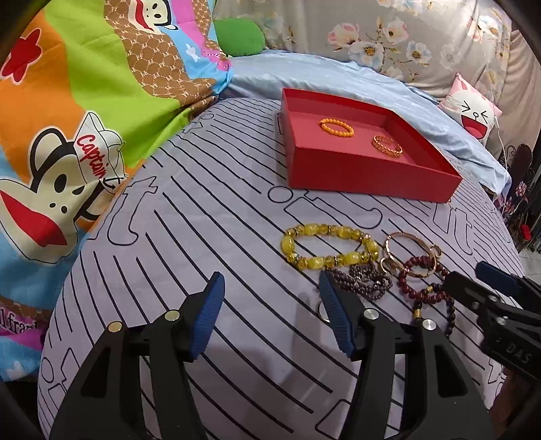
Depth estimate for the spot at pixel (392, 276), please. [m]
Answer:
0.154 m or so.
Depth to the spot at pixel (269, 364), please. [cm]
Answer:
Approximately 10.8 cm.
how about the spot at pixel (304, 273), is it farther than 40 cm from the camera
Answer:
No
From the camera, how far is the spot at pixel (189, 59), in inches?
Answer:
Around 14.2 in.
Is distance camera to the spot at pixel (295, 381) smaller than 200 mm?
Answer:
Yes
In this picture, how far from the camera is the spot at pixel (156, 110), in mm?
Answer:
Roughly 268 mm.
